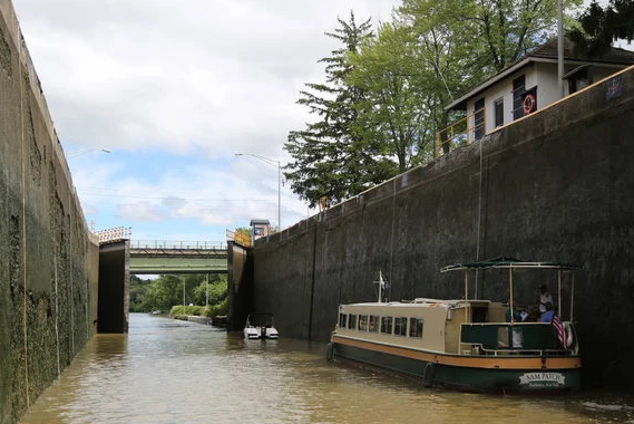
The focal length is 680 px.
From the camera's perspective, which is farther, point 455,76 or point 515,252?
point 455,76

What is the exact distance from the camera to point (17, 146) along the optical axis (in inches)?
473

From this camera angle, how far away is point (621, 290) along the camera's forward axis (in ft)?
48.2

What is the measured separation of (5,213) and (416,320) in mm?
11209

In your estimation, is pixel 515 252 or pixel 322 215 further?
pixel 322 215

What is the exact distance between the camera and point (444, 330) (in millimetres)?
16650

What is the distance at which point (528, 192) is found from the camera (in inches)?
735

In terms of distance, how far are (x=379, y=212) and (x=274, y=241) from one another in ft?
64.9

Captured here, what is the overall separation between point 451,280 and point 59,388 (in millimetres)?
12360

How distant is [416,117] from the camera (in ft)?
154

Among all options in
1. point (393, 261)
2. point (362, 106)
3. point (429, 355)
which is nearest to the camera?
point (429, 355)

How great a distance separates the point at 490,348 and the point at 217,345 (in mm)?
22634

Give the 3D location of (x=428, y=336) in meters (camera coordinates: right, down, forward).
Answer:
(2.87, 3.20, 17.40)

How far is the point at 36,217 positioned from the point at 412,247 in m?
15.2

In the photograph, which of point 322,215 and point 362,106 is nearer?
point 322,215

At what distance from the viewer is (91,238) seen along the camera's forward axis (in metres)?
44.9

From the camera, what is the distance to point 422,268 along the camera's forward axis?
2486 centimetres

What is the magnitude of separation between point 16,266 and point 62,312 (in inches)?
388

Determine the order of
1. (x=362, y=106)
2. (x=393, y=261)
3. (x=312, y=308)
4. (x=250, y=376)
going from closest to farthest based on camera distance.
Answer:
(x=250, y=376) → (x=393, y=261) → (x=312, y=308) → (x=362, y=106)

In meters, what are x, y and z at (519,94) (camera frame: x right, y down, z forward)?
(8.50, -4.93, 28.43)

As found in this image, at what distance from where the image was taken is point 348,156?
5295cm

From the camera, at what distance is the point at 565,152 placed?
17.2 m

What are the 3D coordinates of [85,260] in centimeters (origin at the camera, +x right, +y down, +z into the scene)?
(-1201, 251, 3500)
